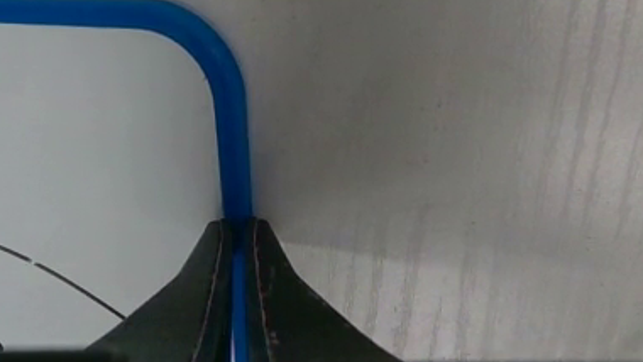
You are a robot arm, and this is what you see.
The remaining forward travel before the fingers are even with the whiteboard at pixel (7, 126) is 1in.
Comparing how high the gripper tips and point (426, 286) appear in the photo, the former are higher.
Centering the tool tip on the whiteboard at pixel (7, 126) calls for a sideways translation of 2in left.
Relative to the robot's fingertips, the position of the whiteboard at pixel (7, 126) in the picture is higher.
